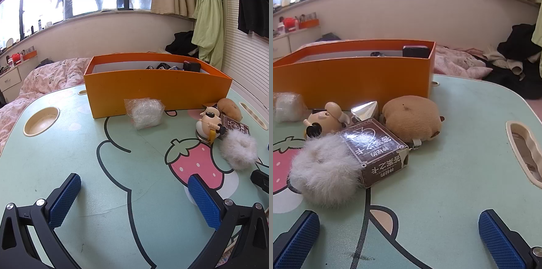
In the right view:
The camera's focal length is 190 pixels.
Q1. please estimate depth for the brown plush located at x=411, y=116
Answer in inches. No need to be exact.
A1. 6 inches.

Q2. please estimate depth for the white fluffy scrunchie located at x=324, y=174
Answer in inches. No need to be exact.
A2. 4 inches.

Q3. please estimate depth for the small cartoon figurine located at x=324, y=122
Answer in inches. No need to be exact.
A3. 6 inches.

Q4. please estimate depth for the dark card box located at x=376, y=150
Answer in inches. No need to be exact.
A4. 5 inches.

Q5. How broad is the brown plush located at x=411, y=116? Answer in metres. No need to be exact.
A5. About 0.05 metres across.

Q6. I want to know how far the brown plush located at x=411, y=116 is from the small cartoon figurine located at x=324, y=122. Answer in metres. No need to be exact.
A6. Around 0.07 metres.

